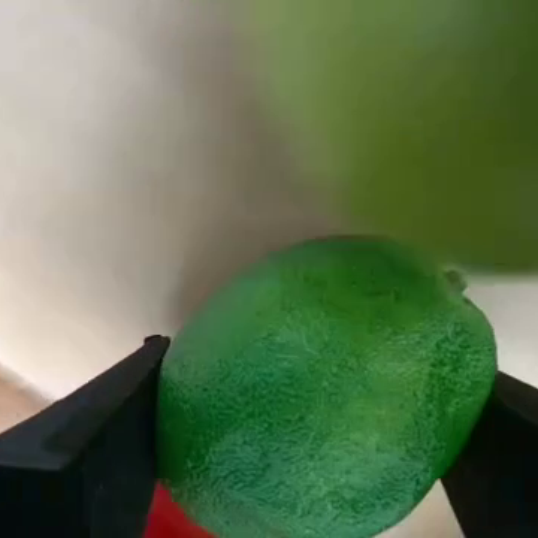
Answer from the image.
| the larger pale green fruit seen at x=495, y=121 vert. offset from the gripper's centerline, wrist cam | Up by 0.05m |
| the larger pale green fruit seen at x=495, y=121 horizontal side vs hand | Right |
